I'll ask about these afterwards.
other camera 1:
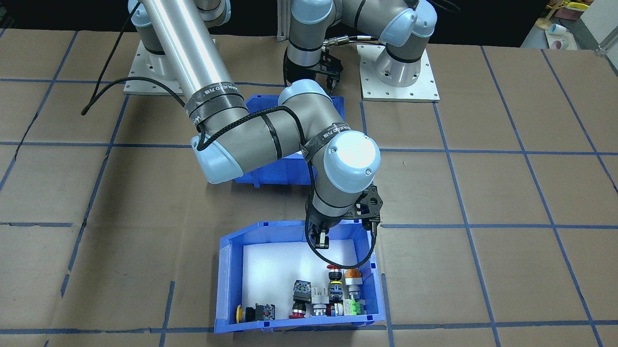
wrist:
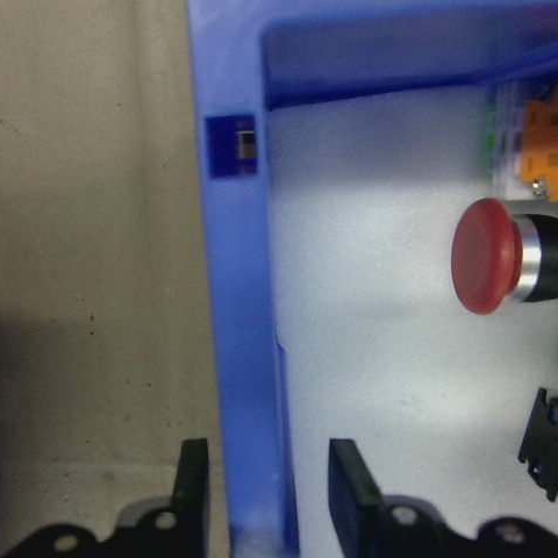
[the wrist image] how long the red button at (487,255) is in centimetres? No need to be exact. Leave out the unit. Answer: 5
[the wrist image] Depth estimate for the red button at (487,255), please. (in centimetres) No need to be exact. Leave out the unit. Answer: 20
